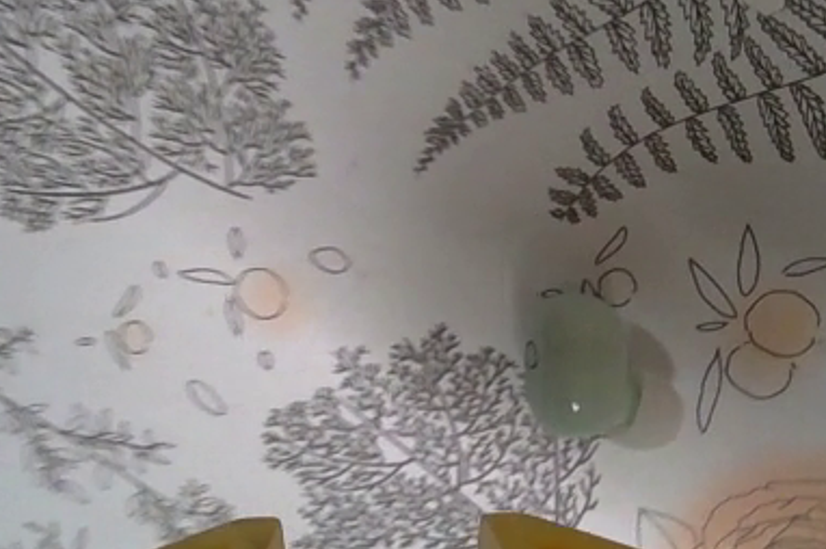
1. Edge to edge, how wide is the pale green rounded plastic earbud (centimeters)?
1.5
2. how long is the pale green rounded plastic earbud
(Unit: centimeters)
2.2
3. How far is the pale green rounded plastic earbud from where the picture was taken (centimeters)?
12.4
